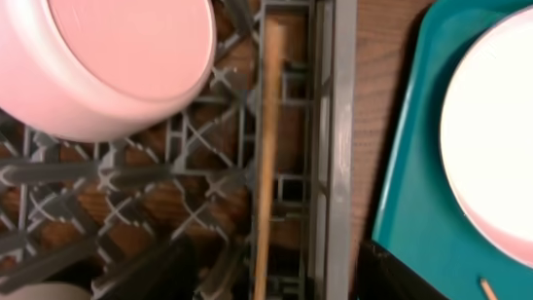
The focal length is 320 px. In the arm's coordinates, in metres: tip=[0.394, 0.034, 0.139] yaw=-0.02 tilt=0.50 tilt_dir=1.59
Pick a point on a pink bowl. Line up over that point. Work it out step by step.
Pink bowl: pixel (92, 44)
Going straight down, the gripper lands at: (281, 198)
Gap right in the image ≈ -0.075 m
Gap up in the image ≈ 0.074 m
Image right, in the arm's axes = (cos(yaw), sin(yaw)) = (cos(-0.02), sin(-0.02)) = (1.000, -0.020)
Image up, in the arm's axes = (-sin(yaw), cos(yaw)) = (0.020, 1.000)
Move = gap right × image right + gap up × image up = -0.075 × (1.000, -0.020) + 0.074 × (0.020, 1.000) = (-0.074, 0.075) m
Goal = tip + move = (0.394, 0.034) + (-0.074, 0.075) = (0.320, 0.109) m
Distance to move = √((-0.074)² + 0.075²) = 0.105 m
Lined up to begin with (within 0.02 m)? 0.105 ≥ 0.02, so no
